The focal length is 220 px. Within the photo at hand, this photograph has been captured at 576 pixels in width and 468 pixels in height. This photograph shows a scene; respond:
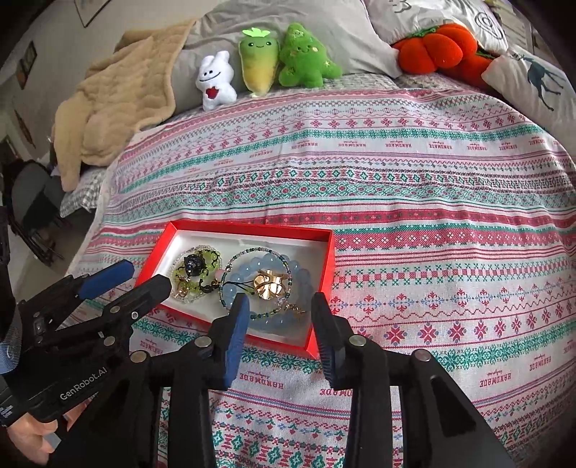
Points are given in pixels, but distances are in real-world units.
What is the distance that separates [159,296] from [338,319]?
0.114 metres

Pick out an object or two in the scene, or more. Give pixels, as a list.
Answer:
- beige blanket (108,104)

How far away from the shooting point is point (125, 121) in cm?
62.5

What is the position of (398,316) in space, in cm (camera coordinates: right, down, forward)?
(9.8, 6.2, 16.2)

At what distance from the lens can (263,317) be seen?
15.9 cm

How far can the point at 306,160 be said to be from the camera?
0.295 metres

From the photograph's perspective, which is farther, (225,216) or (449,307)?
(225,216)

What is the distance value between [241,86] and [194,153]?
316 millimetres

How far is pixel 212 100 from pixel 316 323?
0.664m

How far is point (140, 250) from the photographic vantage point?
0.284 metres

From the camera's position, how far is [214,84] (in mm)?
496

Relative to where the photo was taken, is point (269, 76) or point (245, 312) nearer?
point (245, 312)

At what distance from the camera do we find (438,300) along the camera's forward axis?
15.6 cm

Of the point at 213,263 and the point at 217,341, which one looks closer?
the point at 217,341

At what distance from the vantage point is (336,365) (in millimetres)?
66

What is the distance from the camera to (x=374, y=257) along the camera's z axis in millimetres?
203

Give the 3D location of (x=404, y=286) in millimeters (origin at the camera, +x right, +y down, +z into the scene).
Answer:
(110, 39, 175)

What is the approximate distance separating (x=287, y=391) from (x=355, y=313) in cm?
8.9
